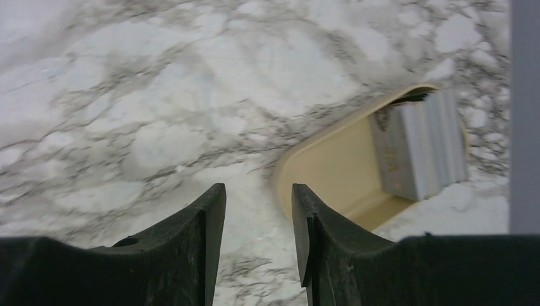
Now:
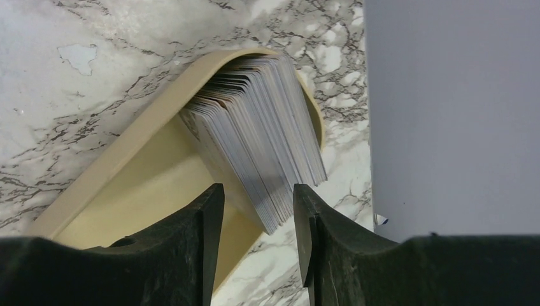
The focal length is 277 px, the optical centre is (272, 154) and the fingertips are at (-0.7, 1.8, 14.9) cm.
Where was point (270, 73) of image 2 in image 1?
[441, 96]
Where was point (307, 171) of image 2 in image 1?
[453, 167]
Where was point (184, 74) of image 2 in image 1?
[378, 100]
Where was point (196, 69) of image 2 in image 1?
[385, 98]
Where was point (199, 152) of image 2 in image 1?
[376, 142]
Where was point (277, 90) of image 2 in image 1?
[442, 107]
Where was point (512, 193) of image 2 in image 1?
out of view
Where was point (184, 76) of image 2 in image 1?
[377, 100]
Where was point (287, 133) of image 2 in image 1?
[443, 134]
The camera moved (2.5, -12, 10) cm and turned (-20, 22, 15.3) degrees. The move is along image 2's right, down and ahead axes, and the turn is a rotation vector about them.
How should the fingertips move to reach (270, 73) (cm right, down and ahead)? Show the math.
Match in image 1: (441, 96)
Lens distortion: small
Corrected for the turn = (441, 96) rotated by (20, -22, -15.3) degrees = (300, -33)
Parallax in y = -33 - 73 = -106 px
Pixels from centre = -33 - 154 = -187 px
Depth = (focal length * move down - pixels from centre * move ahead) / parallax = (277 * (-12) - (-187) * 10) / (-106) = (-3324 - (-1870)) / (-106) = -1454 / (-106) = 13.7 cm
Right of the camera = (x - centre x) * depth / focal length = (270 - 272) * 13.7 / 277 = -0.1 cm
Down from the camera = (y - centre y) * depth / focal length = (73 - 154) * 13.7 / 277 = -4.0 cm
Offset = (right, down, depth) - fingertips = (-0.1, -4.0, 13.7) - (-0.7, 1.8, 14.9) = (0.6, -5.8, -1.2) cm
If I closed now, would that point be between the fingertips? no
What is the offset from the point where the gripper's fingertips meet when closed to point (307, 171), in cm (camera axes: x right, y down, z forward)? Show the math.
Match in image 1: (453, 167)
Lens distortion: small
Corrected for the turn = (453, 167) rotated by (20, -22, -15.3) degrees = (319, 41)
Parallax in y = 41 - 171 = -130 px
Pixels from centre = 41 - 154 = -113 px
Depth = (focal length * move down - pixels from centre * move ahead) / parallax = (277 * (-12) - (-113) * 10) / (-130) = (-3324 - (-1130)) / (-130) = -2194 / (-130) = 16.9 cm
Right of the camera = (x - centre x) * depth / focal length = (307 - 272) * 16.9 / 277 = 2.1 cm
Down from the camera = (y - centre y) * depth / focal length = (171 - 154) * 16.9 / 277 = 1.0 cm
Offset = (right, down, depth) - fingertips = (2.1, 1.0, 16.9) - (-0.7, 1.8, 14.9) = (2.8, -0.8, 2.0) cm
If I closed now, would that point be between the fingertips? no
